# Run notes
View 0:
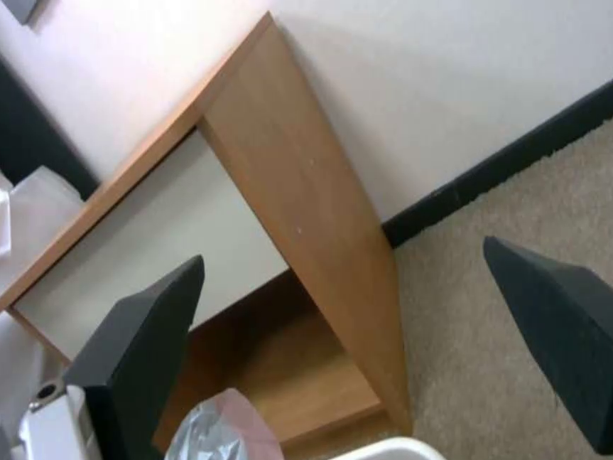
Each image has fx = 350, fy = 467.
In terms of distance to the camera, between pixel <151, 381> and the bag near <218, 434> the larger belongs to the bag near <218, 434>.
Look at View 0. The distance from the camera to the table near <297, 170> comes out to 46.0 centimeters.
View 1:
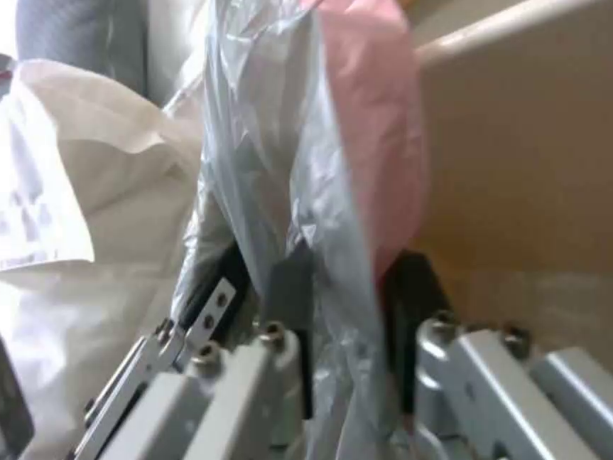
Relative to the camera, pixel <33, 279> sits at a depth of 36.1 centimeters.
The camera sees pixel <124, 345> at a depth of 39.3 centimeters.
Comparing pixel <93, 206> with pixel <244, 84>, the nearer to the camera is pixel <244, 84>.
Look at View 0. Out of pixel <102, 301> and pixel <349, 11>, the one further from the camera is pixel <349, 11>.
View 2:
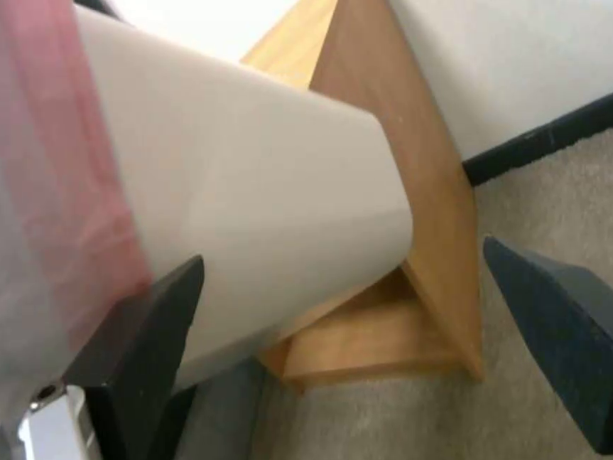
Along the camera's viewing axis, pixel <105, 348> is 8.3 centimeters out.
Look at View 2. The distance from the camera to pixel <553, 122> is 61.2 centimeters.
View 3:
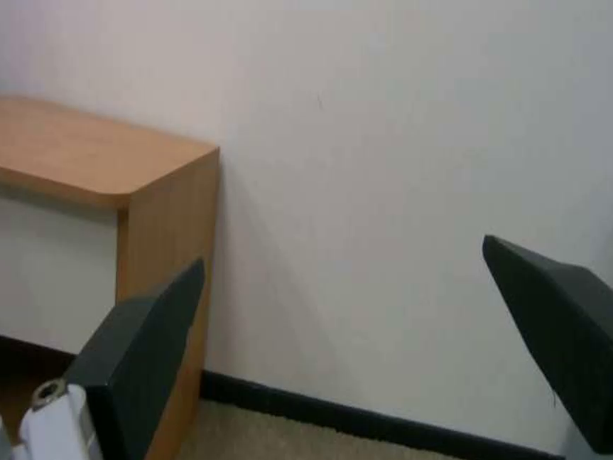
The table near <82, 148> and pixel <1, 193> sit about 11.2 centimeters from each other.
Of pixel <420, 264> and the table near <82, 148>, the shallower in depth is the table near <82, 148>.
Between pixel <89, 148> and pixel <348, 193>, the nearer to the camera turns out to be pixel <89, 148>.
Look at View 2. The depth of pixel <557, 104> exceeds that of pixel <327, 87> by 23.5 centimeters.
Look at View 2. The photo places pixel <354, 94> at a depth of 40.0 centimeters.
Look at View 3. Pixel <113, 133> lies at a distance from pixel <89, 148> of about 11.6 centimeters.
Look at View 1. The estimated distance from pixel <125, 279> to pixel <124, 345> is 5.5 centimeters.
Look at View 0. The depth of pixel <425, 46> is 58.0 centimeters.
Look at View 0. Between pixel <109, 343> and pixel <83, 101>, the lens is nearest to pixel <109, 343>.
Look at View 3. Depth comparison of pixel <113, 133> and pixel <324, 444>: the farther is pixel <324, 444>.
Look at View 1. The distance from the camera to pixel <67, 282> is 37.3 centimeters.
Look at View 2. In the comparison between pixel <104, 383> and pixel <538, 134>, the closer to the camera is pixel <104, 383>.
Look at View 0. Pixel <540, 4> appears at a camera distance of 53.0 centimeters.
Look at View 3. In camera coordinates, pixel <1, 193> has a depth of 38.0 centimeters.
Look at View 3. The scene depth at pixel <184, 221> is 54.8 centimeters.
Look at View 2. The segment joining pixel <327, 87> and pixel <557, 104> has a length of 48.9 centimeters.
